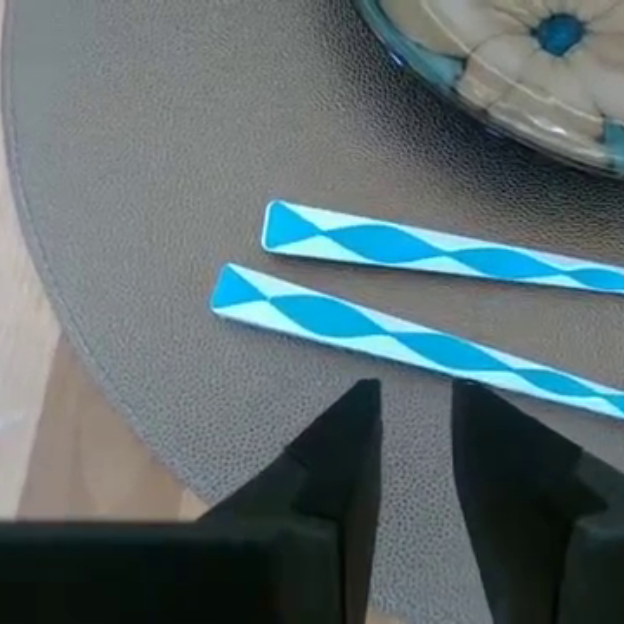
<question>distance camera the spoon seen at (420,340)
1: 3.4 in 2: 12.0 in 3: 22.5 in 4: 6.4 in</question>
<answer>4</answer>
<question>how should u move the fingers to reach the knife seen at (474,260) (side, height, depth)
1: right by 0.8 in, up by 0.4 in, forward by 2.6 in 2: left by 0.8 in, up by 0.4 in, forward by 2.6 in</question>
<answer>1</answer>
